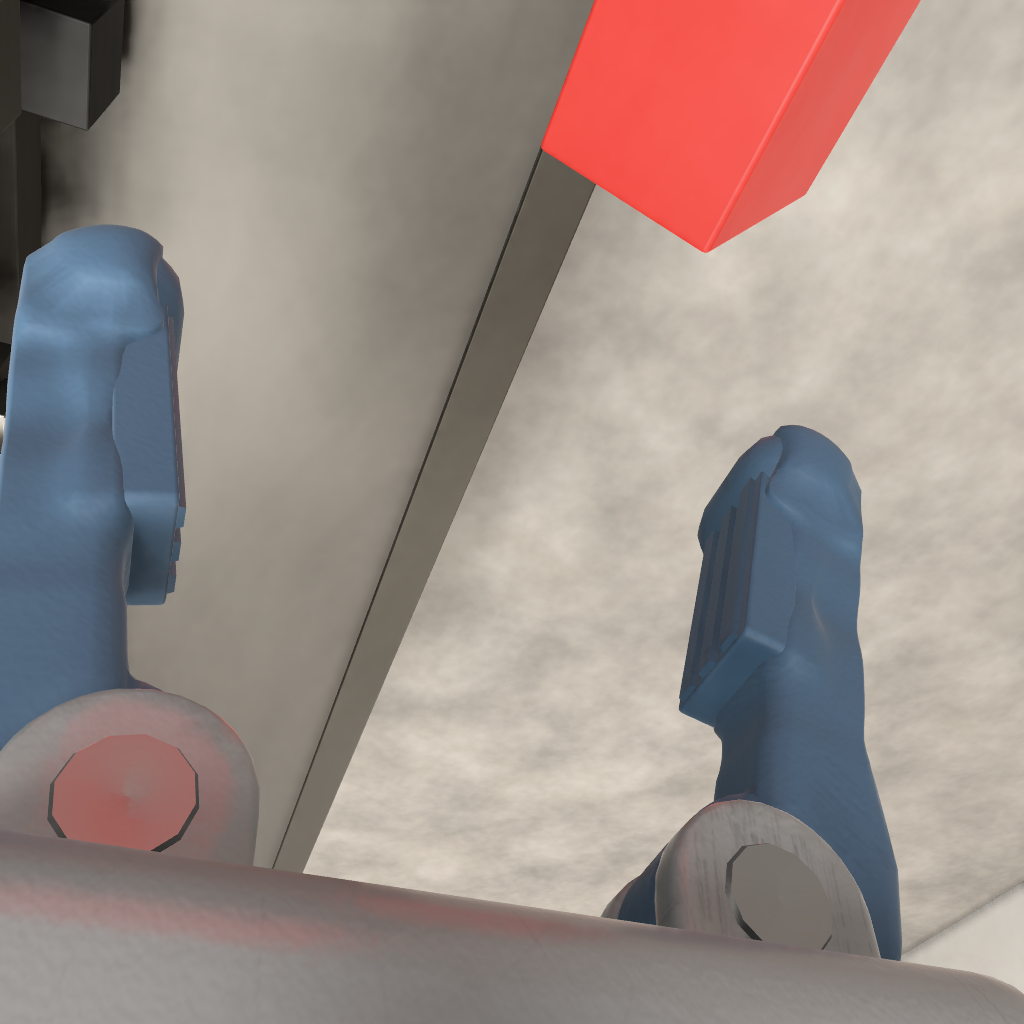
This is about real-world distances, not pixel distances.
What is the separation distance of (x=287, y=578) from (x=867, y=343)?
125.6 cm

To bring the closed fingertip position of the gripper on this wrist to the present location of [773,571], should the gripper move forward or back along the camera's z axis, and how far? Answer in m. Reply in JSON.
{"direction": "back", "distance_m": 0.017}

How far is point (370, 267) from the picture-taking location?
2.546 feet

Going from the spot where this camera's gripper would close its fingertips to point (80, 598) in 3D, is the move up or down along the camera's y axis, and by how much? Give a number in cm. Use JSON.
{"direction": "down", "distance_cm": 2.2}

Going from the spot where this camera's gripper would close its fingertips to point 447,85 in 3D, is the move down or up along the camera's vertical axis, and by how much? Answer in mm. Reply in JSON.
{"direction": "up", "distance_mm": 297}

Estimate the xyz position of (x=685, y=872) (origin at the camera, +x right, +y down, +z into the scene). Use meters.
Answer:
(0.014, 0.028, 0.072)

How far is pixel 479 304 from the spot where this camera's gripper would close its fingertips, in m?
0.70

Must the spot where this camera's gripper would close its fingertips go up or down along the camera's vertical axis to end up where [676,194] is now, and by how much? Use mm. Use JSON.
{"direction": "up", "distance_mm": 87}

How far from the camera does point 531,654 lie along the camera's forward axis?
2.44 meters

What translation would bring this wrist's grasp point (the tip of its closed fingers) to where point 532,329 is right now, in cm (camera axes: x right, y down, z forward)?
(2.3, -14.5, 68.3)

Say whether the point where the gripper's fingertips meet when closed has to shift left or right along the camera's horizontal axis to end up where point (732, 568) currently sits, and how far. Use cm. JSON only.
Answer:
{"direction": "right", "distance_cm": 3.2}

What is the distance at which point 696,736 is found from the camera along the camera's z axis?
272.0cm

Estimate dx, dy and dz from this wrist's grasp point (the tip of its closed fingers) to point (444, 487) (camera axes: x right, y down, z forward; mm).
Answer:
(-63, -10, 811)

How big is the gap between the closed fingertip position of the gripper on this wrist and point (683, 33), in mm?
205

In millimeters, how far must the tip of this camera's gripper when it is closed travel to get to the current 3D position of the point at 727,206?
199

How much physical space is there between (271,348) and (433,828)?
257.5 cm

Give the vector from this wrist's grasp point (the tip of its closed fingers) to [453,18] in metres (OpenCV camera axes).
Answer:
(-0.035, -0.330, 0.521)

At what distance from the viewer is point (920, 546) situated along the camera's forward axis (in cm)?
216.5

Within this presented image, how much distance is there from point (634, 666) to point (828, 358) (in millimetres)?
1032

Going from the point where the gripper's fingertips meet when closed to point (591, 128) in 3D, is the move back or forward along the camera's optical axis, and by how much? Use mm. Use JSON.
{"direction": "forward", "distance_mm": 179}
